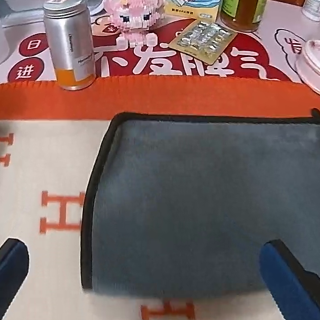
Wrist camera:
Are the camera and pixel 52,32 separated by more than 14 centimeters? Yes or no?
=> yes
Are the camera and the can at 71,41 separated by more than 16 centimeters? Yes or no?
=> yes
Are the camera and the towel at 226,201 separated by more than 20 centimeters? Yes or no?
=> yes
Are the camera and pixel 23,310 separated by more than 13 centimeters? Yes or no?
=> yes
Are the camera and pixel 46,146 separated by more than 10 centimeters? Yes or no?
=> yes
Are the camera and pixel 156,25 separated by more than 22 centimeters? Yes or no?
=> yes
